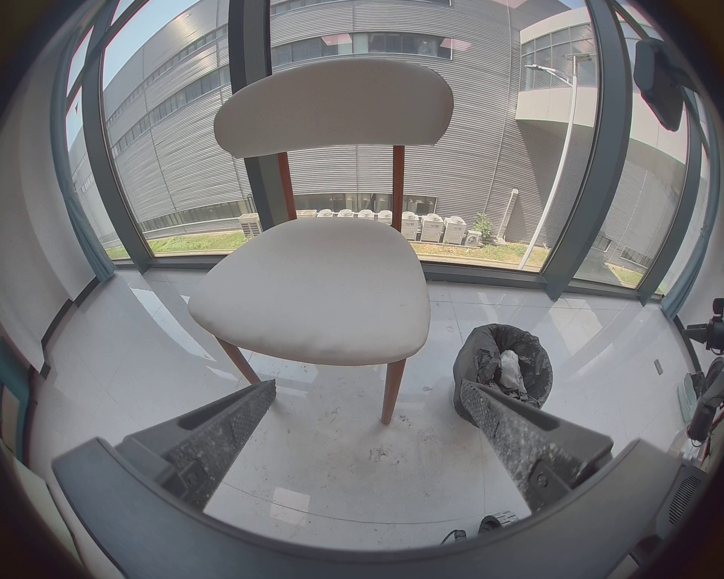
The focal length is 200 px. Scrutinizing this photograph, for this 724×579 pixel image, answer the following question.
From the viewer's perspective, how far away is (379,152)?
683mm

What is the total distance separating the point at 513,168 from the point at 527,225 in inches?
12.16

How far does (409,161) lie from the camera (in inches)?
27.29

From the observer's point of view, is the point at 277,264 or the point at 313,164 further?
the point at 313,164

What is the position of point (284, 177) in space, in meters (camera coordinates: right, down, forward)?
(-0.210, -0.305, 0.467)

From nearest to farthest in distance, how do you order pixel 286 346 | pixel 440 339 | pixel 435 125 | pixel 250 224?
1. pixel 286 346
2. pixel 435 125
3. pixel 440 339
4. pixel 250 224

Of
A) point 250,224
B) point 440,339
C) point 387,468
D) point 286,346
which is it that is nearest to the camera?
point 286,346

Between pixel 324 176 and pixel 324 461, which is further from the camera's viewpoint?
pixel 324 176

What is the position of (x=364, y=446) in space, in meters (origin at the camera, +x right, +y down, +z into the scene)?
(0.009, 0.433, 0.453)

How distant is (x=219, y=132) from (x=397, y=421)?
0.84 metres

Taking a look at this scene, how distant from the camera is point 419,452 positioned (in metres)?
0.43

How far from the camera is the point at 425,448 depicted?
1.443 ft

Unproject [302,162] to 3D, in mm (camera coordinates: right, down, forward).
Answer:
(-253, -546, 732)

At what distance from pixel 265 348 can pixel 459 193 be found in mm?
896

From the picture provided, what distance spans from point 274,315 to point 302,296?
0.05 m

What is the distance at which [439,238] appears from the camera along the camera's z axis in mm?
899

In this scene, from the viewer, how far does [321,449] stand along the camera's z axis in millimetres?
445

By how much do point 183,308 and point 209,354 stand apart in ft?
1.36

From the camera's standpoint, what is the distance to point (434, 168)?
692mm

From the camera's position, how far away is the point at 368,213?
864 millimetres

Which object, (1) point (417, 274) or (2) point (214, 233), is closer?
(1) point (417, 274)

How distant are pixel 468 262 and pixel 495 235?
20.0 cm

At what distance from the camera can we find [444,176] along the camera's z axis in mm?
706
